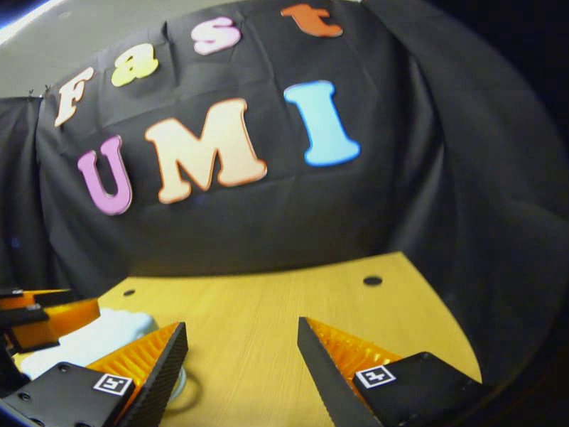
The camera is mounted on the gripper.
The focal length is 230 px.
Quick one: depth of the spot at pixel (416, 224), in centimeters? The camera is 77.6 cm from the spot at pixel (416, 224).
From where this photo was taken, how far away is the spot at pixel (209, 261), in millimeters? It's 740 mm away.
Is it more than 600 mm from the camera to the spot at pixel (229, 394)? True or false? False
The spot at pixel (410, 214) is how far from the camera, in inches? Close to 30.4 in.
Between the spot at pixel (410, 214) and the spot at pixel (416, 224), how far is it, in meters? It comes to 0.057 m.
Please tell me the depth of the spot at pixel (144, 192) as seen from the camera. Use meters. It's 0.680 m away.
